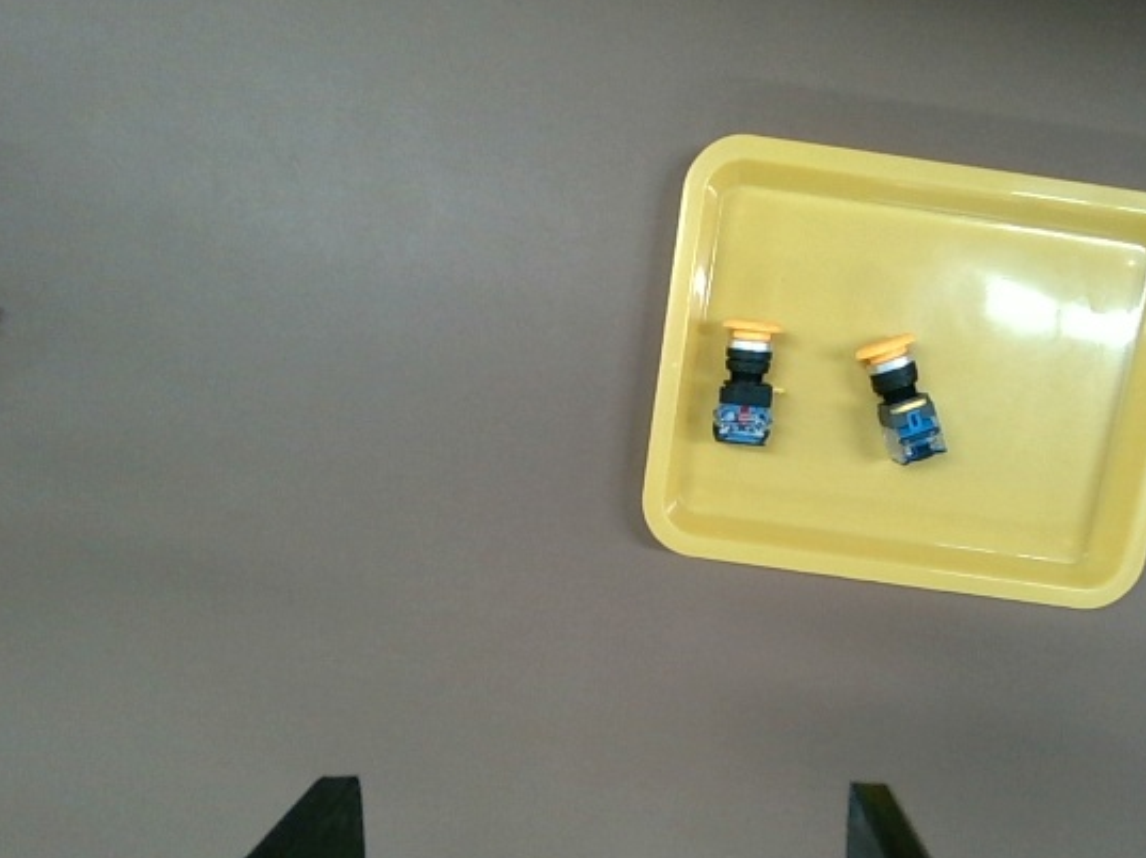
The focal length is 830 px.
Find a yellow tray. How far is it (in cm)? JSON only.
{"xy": [1053, 295], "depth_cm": 53.7}
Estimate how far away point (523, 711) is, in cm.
58.8
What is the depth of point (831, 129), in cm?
52.2
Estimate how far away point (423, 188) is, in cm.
53.1
